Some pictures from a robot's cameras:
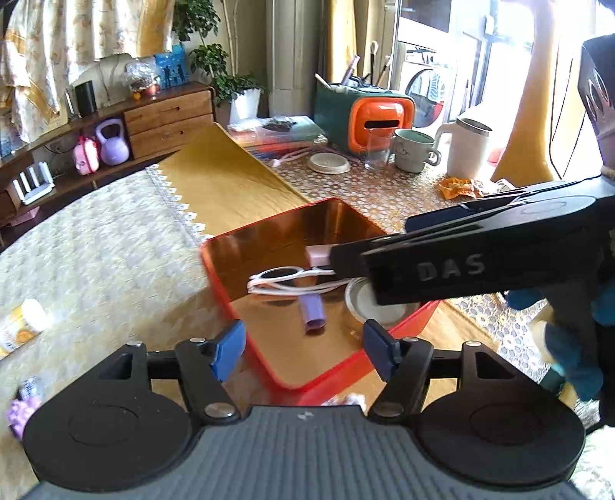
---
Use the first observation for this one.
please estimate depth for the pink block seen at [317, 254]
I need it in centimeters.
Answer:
approximately 32.4 cm
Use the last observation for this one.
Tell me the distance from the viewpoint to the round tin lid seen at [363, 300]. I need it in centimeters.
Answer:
approximately 27.7 cm
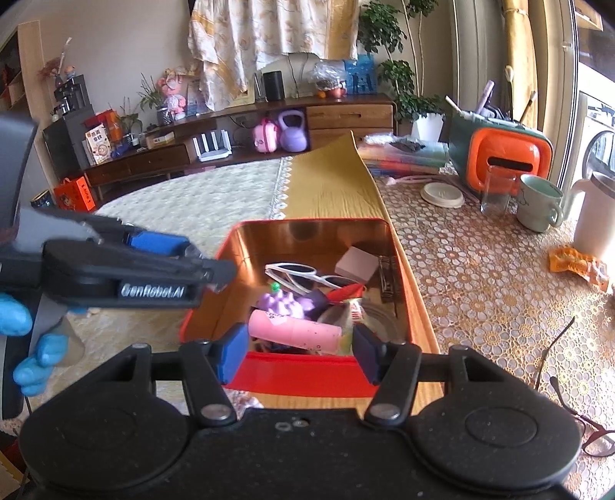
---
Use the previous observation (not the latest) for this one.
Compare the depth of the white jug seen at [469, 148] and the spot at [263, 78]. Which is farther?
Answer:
the spot at [263, 78]
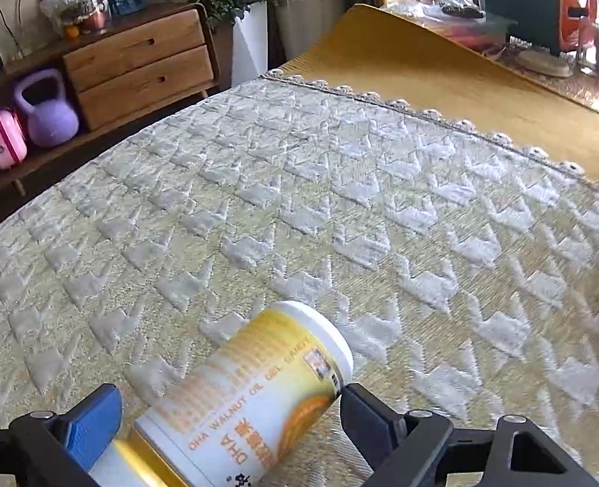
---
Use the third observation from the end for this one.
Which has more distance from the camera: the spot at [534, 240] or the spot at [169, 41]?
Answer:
the spot at [169, 41]
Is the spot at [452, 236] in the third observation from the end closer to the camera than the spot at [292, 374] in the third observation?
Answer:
yes
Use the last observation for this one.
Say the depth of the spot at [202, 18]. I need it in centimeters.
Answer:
approximately 137.0 cm
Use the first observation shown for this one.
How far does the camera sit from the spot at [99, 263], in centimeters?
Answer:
approximately 33.9 cm
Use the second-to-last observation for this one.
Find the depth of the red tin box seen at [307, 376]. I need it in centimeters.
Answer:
approximately 19.8 cm
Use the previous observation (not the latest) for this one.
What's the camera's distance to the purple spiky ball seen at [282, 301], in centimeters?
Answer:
approximately 24.2 cm
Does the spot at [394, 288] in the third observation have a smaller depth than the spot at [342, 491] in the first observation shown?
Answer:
no
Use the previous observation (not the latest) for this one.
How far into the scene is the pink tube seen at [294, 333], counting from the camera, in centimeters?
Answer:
approximately 13.8 cm
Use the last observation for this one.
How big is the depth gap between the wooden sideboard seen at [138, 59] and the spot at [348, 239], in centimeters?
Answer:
approximately 104.8 cm
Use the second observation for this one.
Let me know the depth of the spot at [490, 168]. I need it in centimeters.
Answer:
approximately 38.8 cm
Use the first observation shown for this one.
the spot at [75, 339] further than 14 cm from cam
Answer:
yes
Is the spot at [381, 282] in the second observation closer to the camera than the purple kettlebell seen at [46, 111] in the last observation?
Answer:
yes
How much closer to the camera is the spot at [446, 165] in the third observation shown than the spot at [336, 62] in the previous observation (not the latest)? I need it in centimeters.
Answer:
116.2 cm
